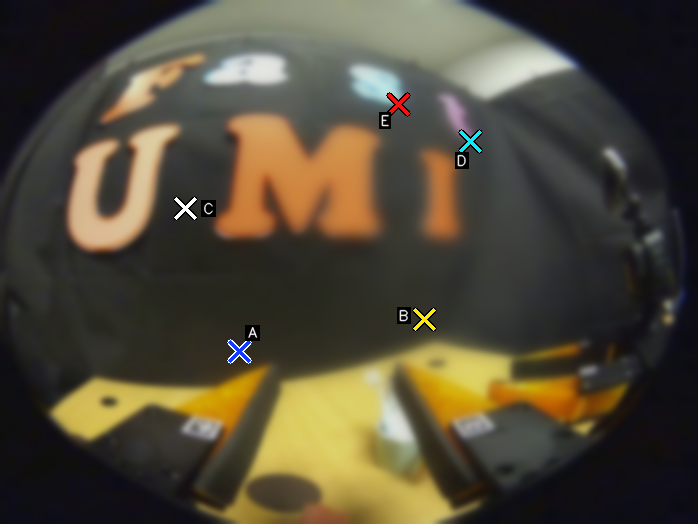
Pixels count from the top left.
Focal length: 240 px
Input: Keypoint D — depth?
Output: 79.3 cm.
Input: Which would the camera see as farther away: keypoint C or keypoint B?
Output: Keypoint B.
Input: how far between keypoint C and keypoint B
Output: 74.6 cm.
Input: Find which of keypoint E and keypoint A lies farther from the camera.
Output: Keypoint E.
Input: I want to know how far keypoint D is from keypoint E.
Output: 41.9 cm.
